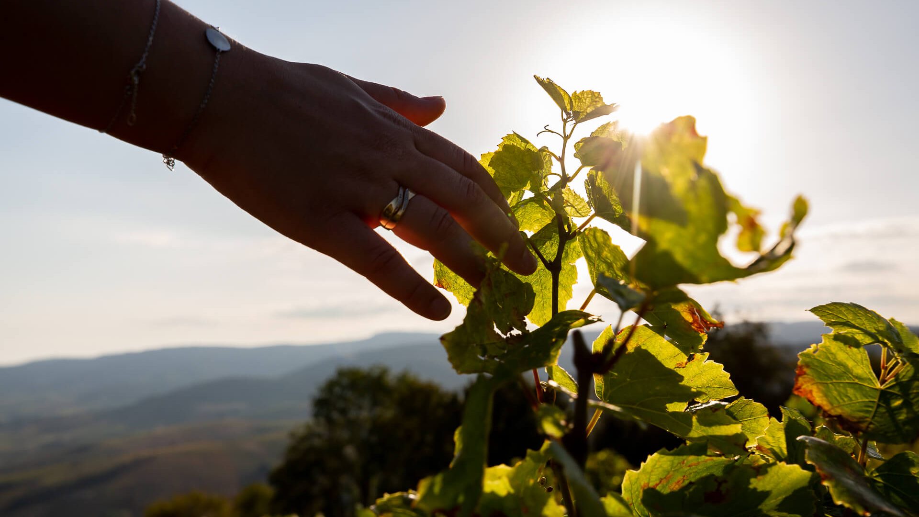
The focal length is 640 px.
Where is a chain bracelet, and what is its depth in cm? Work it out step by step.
Location: (219, 48)
Opposite edges: (170, 169), (221, 35)
Span in pixels = √((221 − 170)² + (169 − 35)²) = 143 px
Physical span ≈ 6.5 cm
Distance = focal length × physical span ÷ span in pixels = 640 × 6.5 ÷ 143 = 29.1 cm
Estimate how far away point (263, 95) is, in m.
0.289
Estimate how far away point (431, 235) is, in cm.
29.2
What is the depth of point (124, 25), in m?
0.255
